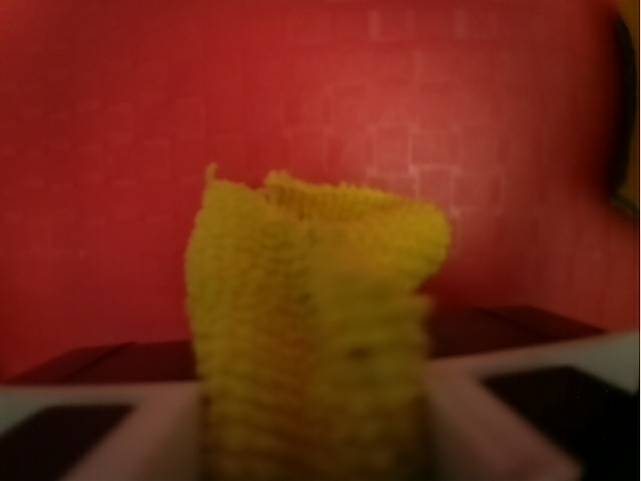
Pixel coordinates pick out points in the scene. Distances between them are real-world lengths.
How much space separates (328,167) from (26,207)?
8.3 centimetres

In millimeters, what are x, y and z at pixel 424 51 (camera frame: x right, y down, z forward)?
(27, -43, 72)

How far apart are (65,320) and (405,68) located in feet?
0.356

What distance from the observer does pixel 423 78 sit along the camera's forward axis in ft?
0.237

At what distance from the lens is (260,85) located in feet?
0.248

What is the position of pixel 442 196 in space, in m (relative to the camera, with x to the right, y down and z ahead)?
(0.032, -0.011, 0.075)

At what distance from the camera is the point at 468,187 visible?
74 mm

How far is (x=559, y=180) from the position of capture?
7.2 centimetres

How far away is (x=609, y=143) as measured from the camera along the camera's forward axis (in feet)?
0.228

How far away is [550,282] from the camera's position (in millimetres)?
75

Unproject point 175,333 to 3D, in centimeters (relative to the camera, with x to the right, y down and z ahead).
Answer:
(-3.3, 2.3, 8.4)

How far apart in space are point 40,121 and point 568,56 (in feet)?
0.433

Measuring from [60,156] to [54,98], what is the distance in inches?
0.61

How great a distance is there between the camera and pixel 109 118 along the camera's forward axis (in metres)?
0.080

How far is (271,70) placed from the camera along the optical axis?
7.5cm

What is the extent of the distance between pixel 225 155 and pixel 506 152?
65 mm

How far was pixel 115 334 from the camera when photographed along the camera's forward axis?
0.283 feet

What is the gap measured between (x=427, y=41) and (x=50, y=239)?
0.107 m
